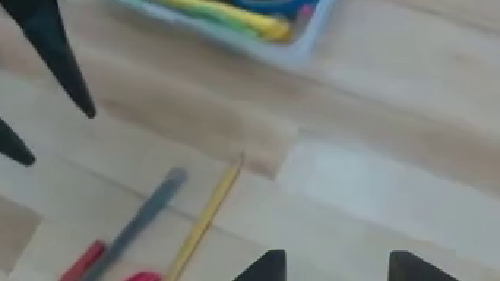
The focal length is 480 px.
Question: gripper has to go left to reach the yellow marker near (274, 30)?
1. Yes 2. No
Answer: 1

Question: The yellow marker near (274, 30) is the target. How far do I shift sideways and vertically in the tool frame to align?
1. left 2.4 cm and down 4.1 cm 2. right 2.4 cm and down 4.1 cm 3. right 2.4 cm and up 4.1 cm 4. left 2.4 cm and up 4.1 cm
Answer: 4

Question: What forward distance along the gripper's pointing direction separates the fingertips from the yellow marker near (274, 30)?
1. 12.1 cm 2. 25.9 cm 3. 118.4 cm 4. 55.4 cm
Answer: 2

